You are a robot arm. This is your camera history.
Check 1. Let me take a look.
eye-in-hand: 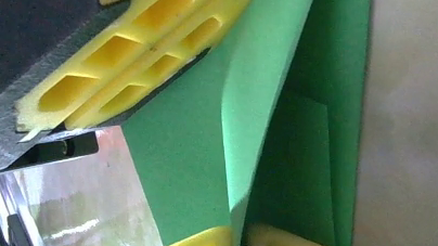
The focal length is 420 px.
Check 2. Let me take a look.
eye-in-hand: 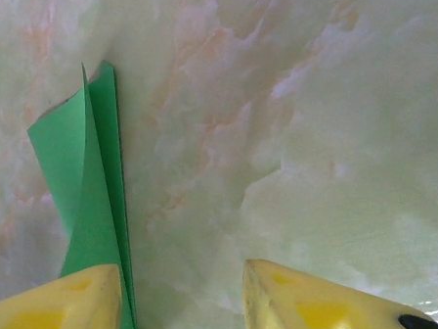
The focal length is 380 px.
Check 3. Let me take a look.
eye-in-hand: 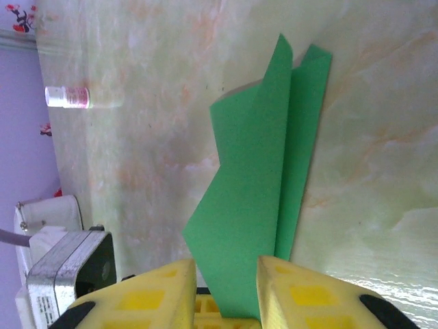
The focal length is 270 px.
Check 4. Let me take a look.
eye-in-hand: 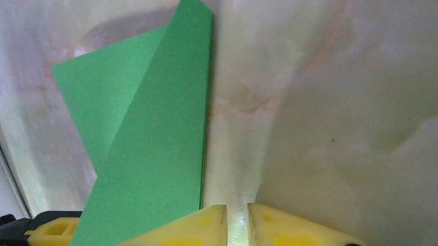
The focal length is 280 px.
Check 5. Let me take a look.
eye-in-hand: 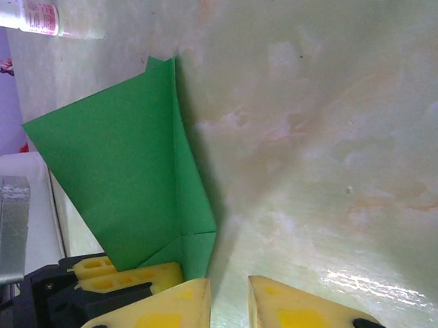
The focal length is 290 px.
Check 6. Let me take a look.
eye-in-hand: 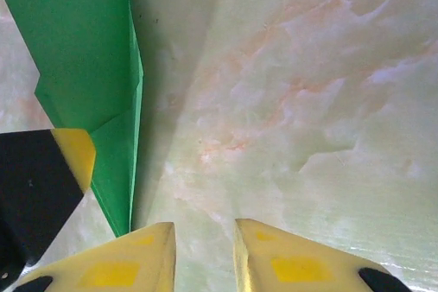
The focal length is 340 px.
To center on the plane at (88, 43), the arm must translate left.
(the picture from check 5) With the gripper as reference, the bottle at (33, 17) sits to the left.
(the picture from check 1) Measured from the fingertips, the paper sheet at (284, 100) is 0.033 m away.
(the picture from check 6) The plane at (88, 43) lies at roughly 0.210 m from the camera.
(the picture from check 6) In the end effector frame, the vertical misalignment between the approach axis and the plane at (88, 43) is 0.019 m up.
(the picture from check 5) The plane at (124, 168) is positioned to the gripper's left.
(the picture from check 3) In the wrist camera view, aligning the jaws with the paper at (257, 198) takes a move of 0.015 m to the right and 0.004 m up.
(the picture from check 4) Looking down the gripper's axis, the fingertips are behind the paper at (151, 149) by 0.023 m.
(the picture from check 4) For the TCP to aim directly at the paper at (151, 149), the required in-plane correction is 0.033 m to the left and 0.011 m up.
